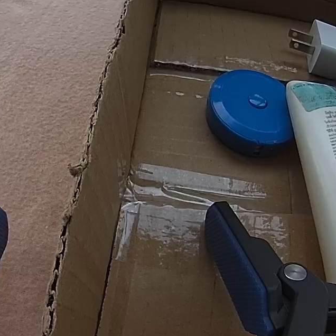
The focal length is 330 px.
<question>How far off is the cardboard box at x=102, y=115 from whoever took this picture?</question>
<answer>8.8 centimeters</answer>
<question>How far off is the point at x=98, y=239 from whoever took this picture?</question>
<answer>9.4 centimeters</answer>
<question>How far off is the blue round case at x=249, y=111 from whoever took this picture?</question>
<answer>15.1 centimeters</answer>
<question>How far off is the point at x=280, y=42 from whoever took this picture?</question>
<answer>20.3 centimeters</answer>
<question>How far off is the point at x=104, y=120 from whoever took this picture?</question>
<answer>9.0 centimeters</answer>
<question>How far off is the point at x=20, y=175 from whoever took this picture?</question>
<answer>14.0 centimeters</answer>
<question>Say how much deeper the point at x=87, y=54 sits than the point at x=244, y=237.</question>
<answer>9.0 centimeters</answer>
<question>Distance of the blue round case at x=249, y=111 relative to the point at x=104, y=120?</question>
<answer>8.4 centimeters</answer>
